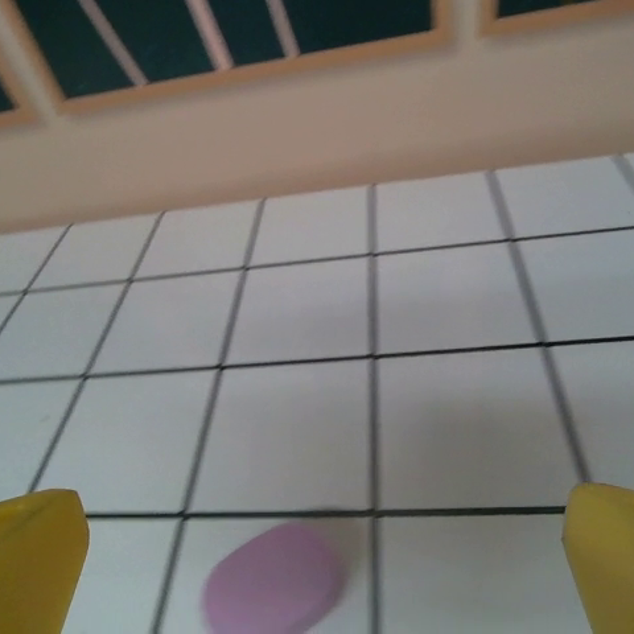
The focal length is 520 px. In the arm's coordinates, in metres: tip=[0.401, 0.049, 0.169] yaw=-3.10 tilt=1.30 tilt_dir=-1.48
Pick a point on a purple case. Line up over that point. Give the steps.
Purple case: pixel (274, 581)
Spot straight below the gripper: below the image
Gap right in the image: about -0.045 m
Gap up in the image: about 0.042 m
Image right, in the arm's axes = (cos(yaw), sin(yaw)) = (cos(-3.10), sin(-3.10)) = (-0.999, -0.042)
Image up, in the arm's axes = (-sin(yaw), cos(yaw)) = (0.042, -0.999)
Move = gap right * image right + gap up * image up = -0.045 * (-0.999, -0.042) + 0.042 * (0.042, -0.999) = (0.047, -0.040) m
New position = tip + move = (0.401, 0.049) + (0.047, -0.040) = (0.448, 0.009) m
Distance to move = sqrt(0.047^2 + (-0.040)^2) = 0.062 m
Lined up to begin with (within 0.02 m)? 0.062 >= 0.02, so no
